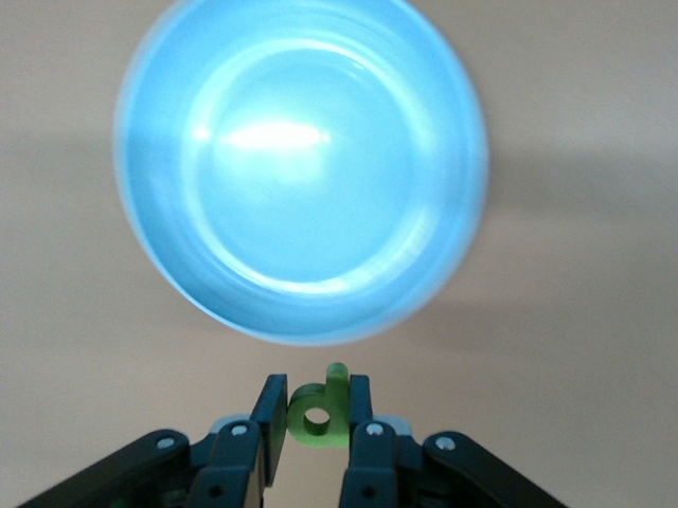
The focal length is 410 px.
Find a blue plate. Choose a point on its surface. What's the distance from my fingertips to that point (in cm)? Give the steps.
Where the fingertips would meet: at (316, 413), depth ≈ 16.4 cm
Blue plate: at (302, 148), depth ≈ 23.7 cm
Ahead = object depth - fingertip depth = 23.7 - 16.4 = 7.3 cm
Right of the fingertips ≈ -1.3 cm
Down from the fingertips ≈ -12.6 cm
Total distance = √(ahead² + right² + down²) = √(7.3² + (-1.3)² + (-12.6)²) = 14.6 cm
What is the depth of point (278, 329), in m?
0.248
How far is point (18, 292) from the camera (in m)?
0.291
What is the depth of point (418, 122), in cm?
22.0
